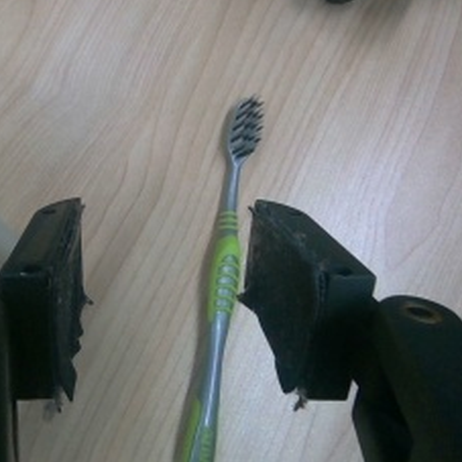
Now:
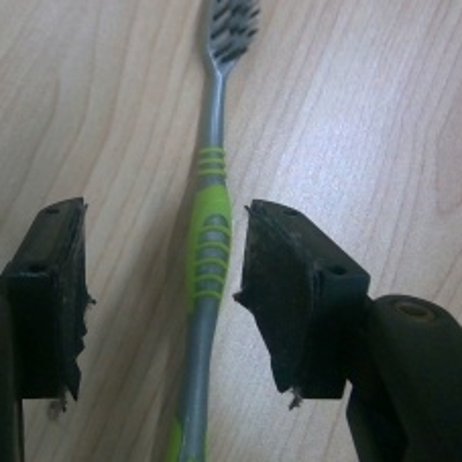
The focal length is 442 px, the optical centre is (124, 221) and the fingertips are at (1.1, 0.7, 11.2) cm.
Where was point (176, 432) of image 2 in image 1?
[196, 406]
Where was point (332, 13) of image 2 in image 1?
[312, 130]
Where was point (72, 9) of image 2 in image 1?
[139, 116]
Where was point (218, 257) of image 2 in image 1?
[231, 284]
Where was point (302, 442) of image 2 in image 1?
[306, 443]
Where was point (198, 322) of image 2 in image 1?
[215, 331]
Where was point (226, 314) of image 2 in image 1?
[237, 324]
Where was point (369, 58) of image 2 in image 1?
[337, 160]
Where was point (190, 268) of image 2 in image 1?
[211, 291]
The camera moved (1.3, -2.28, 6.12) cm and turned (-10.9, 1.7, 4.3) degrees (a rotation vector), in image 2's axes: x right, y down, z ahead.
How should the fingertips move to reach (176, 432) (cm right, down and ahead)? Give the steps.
Match in image 1: (196, 406)
Lens distortion: small
Corrected for the turn = (196, 406) rotated by (10.9, -1.7, -4.3) degrees = (189, 308)
Parallax in y = 308 - 432 = -124 px
Pixels from centre = 308 - 221 = 87 px
Depth = (focal length × move down - pixels from centre × move ahead) / parallax = (442 × (-2.28) - 87 × 6.12) / (-124) = (-1007.76 - 532.44) / (-124) = -1540.2 / (-124) = 12.4 cm
Right of the camera = (x - centre x) × depth / focal length = (176 - 124) × 12.4 / 442 = 1.5 cm
Down from the camera = (y - centre y) × depth / focal length = (432 - 221) × 12.4 / 442 = 5.9 cm
From the fingertips = (right, down, depth) - fingertips = (1.5, 5.9, 12.4) - (1.1, 0.7, 11.2) = (0.4, 5.2, 1.2) cm
Between the fingers? no
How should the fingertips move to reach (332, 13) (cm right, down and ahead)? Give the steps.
Match in image 1: (312, 130)
Lens distortion: small
Corrected for the turn = (312, 130) rotated by (10.9, -1.7, -4.3) degrees = (297, 25)
Parallax in x = 297 - 332 = -35 px
Pixels from centre = 297 - 124 = 173 px
Depth = (focal length × move right - pixels from centre × move ahead) / parallax = (442 × 1.3 - 173 × 6.12) / (-35) = (574.6 - 1058.76) / (-35) = -484.16 / (-35) = 13.8 cm
Right of the camera = (x - centre x) × depth / focal length = (332 - 124) × 13.8 / 442 = 6.5 cm
Down from the camera = (y - centre y) × depth / focal length = (13 - 221) × 13.8 / 442 = -6.5 cm
From the fingertips = (right, down, depth) - fingertips = (6.5, -6.5, 13.8) - (1.1, 0.7, 11.2) = (5.4, -7.2, 2.6) cm
Between the fingers? no
